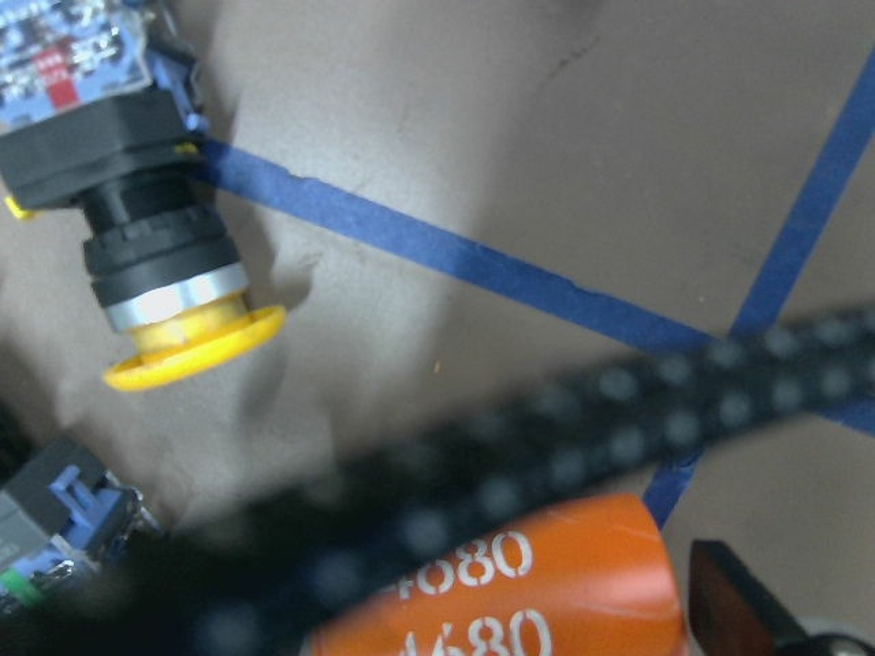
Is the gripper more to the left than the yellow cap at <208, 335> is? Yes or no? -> no
